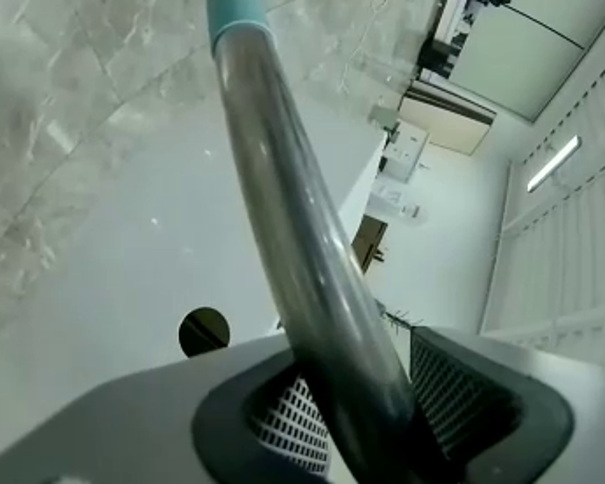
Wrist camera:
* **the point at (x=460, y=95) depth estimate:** 3.98 m
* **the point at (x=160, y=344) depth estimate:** 0.53 m
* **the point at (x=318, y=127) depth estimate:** 0.72 m
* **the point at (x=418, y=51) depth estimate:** 3.34 m
